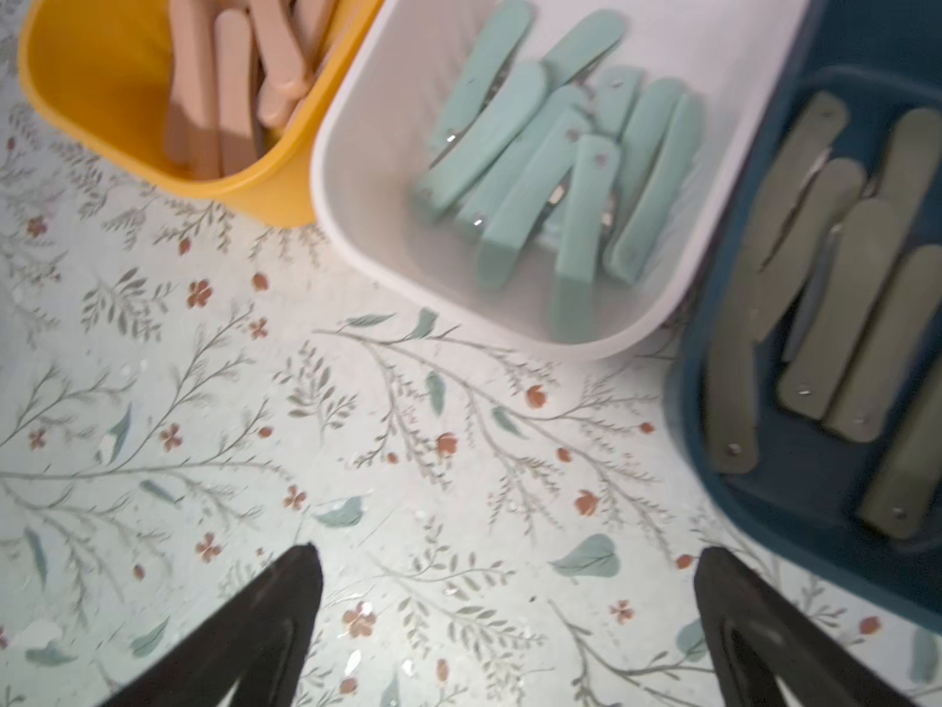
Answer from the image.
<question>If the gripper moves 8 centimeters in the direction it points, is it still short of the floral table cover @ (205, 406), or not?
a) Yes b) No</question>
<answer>a</answer>
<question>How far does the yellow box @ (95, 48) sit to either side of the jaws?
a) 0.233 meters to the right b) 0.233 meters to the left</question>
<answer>b</answer>
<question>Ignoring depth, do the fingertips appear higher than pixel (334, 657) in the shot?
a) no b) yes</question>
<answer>b</answer>
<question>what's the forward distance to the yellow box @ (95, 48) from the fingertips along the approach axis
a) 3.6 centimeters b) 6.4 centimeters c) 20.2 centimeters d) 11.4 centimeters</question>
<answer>c</answer>
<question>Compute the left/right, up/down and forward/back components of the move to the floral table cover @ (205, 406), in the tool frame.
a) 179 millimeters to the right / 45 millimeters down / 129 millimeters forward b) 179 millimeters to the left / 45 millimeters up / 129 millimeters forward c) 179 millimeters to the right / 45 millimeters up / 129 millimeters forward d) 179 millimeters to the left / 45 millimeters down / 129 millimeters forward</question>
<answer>d</answer>
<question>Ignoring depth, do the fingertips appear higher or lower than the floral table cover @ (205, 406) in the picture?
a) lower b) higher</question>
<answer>a</answer>
